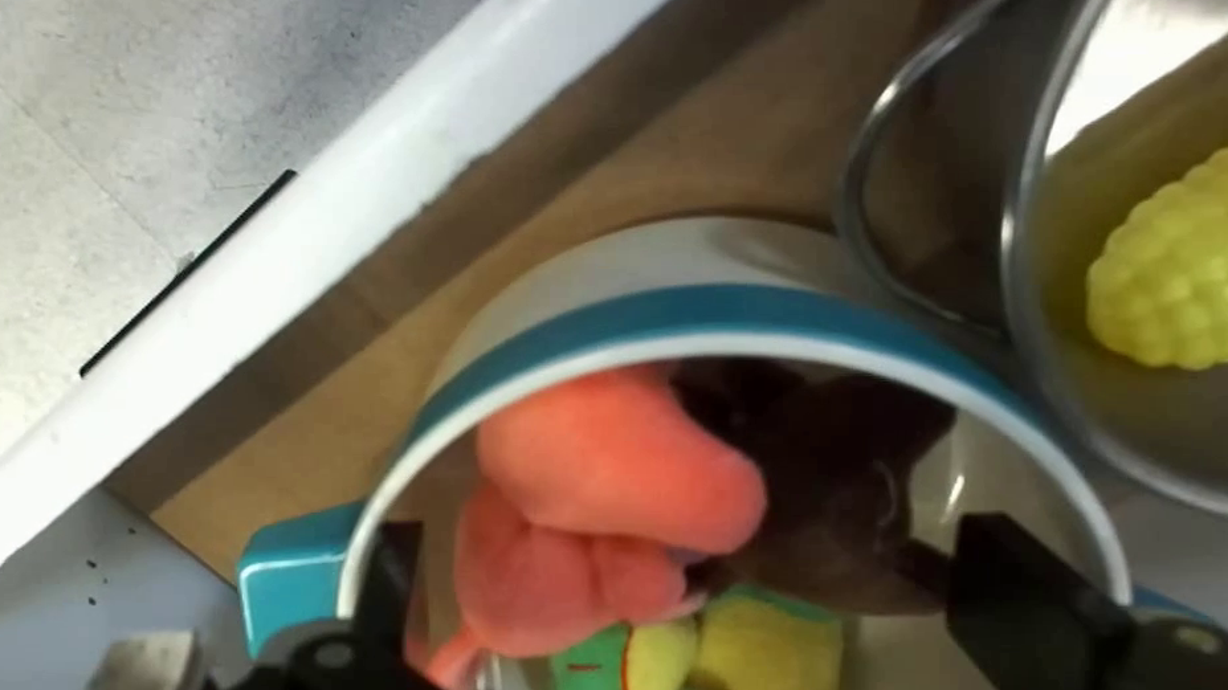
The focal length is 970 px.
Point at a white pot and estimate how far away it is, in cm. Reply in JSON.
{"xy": [734, 310], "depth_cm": 13.4}
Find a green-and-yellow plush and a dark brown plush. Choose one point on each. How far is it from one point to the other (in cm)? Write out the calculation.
Green-and-yellow plush: pixel (765, 658), depth ≈ 20.3 cm
Dark brown plush: pixel (827, 499), depth ≈ 16.1 cm
Offset across the image ≈ 3.6 cm
Depth offset = 20.3 - 16.1 = 4.2 cm
Straight-line distance = sqrt(offset across the image^2 + depth offset^2) = sqrt(3.6^2 + 4.2^2) = 5.5 cm
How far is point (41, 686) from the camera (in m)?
0.195
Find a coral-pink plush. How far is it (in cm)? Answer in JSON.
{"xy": [615, 465], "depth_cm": 15.0}
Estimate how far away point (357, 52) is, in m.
0.653
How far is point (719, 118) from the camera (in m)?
0.170
